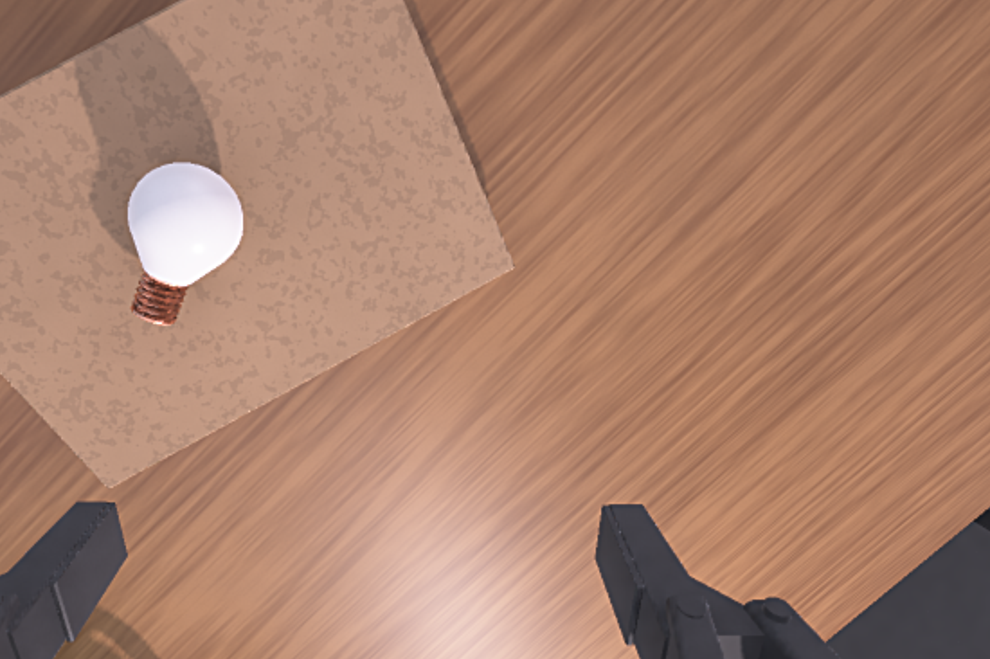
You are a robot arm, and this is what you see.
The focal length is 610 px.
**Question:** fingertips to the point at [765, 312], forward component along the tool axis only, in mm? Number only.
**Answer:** 162

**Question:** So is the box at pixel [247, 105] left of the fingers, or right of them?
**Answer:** left

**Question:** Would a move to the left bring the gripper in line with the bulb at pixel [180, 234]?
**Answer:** Yep.

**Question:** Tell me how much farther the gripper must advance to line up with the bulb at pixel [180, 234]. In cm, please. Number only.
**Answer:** 5.2

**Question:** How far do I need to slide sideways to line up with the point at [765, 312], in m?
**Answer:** right by 0.177

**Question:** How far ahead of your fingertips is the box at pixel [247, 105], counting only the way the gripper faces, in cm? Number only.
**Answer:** 8.7

